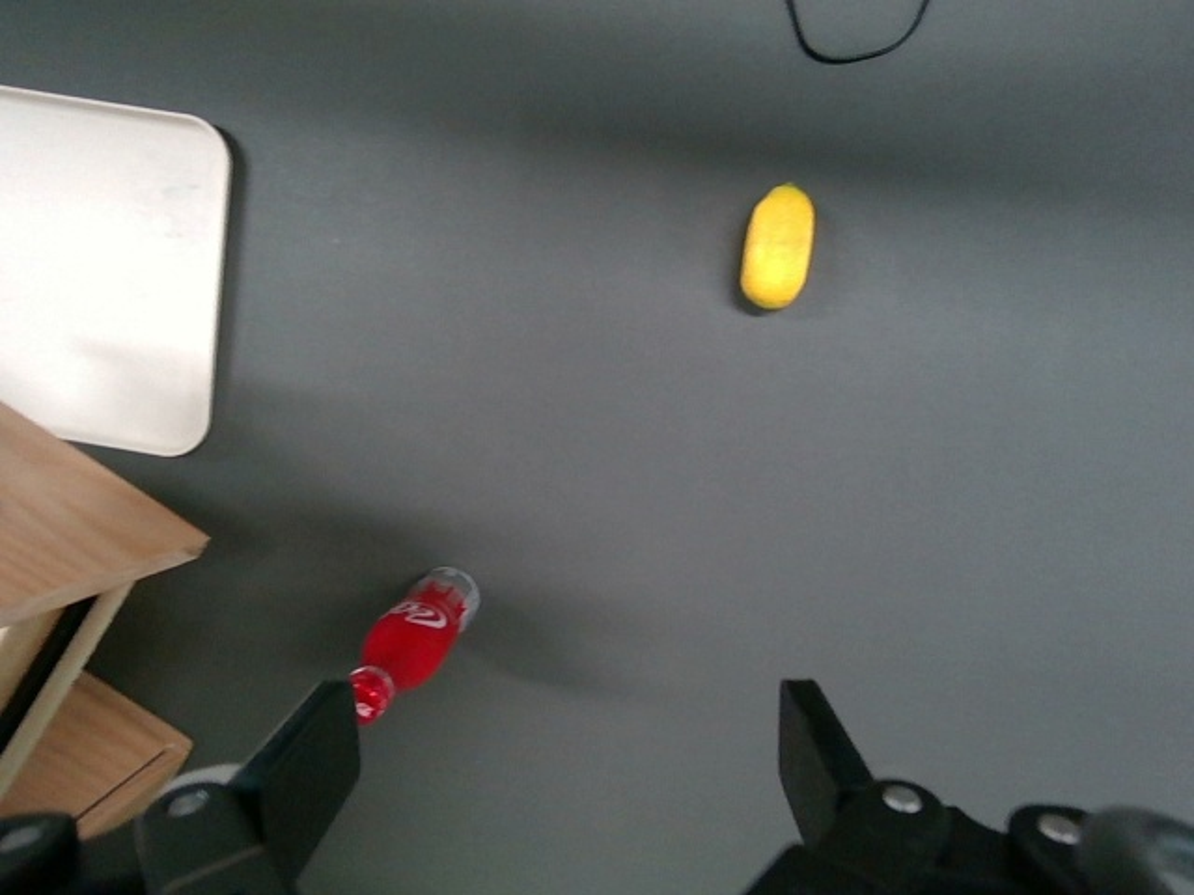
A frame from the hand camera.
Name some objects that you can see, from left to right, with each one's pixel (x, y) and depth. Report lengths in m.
- wooden box: [75, 536], 0.354 m
- white tray: [112, 217], 0.568 m
- red soda bottle: [403, 647], 0.465 m
- yellow oblong object: [778, 239], 0.506 m

